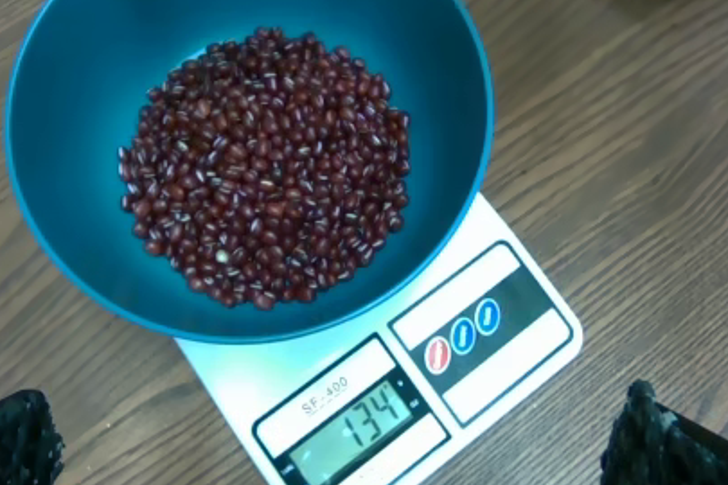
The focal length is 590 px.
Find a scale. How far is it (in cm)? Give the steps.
Pixel: (353, 403)
Endpoints: (246, 451), (536, 265)
Apparent size = √((536 − 246)² + (451 − 265)²) = 345 px
Physical size ≈ 15.4 cm
Depth = focal length × physical size ÷ apparent size = 590 × 15.4 ÷ 345 = 26.3 cm
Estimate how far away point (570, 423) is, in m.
0.270
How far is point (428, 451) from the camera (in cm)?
25.2
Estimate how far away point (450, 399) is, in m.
0.257
